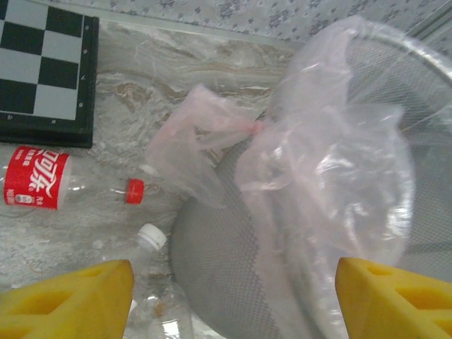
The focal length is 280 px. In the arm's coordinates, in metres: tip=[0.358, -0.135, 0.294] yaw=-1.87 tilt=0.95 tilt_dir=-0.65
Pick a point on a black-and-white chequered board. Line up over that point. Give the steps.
Black-and-white chequered board: pixel (42, 70)
Spot straight below the gripper: (132, 288)
Gap right in the image ≈ -0.140 m
Gap up in the image ≈ 0.231 m
Image right, in the arm's axes = (cos(yaw), sin(yaw)) = (cos(-1.87), sin(-1.87)) = (-0.295, -0.956)
Image up, in the arm's axes = (-sin(yaw), cos(yaw)) = (0.956, -0.295)
Move = gap right · image right + gap up · image up = -0.140 · (-0.295, -0.956) + 0.231 · (0.956, -0.295) = (0.262, 0.066) m
New position = tip + move = (0.358, -0.135) + (0.262, 0.066) = (0.620, -0.069) m
Length of the move = √(0.262² + 0.066²) = 0.270 m
Already lined up (within 0.02 m)? 0.270 ≥ 0.02, so no
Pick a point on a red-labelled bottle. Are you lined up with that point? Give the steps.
Red-labelled bottle: pixel (39, 176)
Spot straight below the gripper: (132, 288)
Gap right in the image ≈ -0.108 m
Gap up in the image ≈ 0.096 m
Image right, in the arm's axes = (cos(yaw), sin(yaw)) = (cos(-1.87), sin(-1.87)) = (-0.295, -0.956)
Image up, in the arm's axes = (-sin(yaw), cos(yaw)) = (0.956, -0.295)
Move = gap right · image right + gap up · image up = -0.108 · (-0.295, -0.956) + 0.096 · (0.956, -0.295) = (0.124, 0.075) m
New position = tip + move = (0.358, -0.135) + (0.124, 0.075) = (0.482, -0.060) m
Length of the move = √(0.124² + 0.075²) = 0.145 m
Lined up (within 0.02 m)? 0.145 ≥ 0.02, so no
